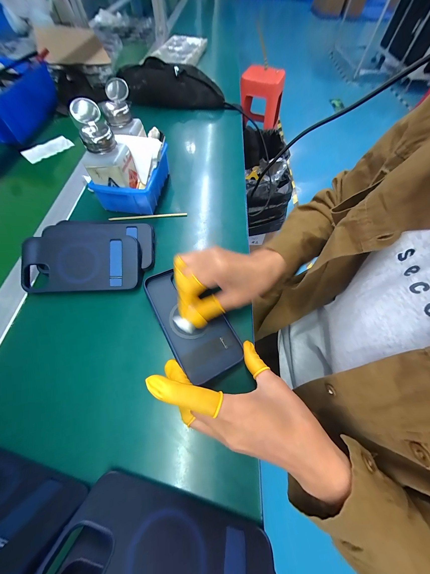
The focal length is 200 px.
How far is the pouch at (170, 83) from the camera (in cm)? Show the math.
Opposite edges: (116, 76), (219, 87)
Actual size ~ 27.6 cm
Apparent size = sqrt((219 - 116)**2 + (87 - 76)**2) = 104 px
Depth = focal length * actual size / apparent size = 200 * 27.6 / 104 = 53.1 cm
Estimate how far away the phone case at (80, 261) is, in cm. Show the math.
Opposite edges: (21, 264), (140, 264)
Actual size ~ 15.9 cm
Apparent size = 140 - 21 = 119 px
Depth = focal length * actual size / apparent size = 200 * 15.9 / 119 = 26.7 cm
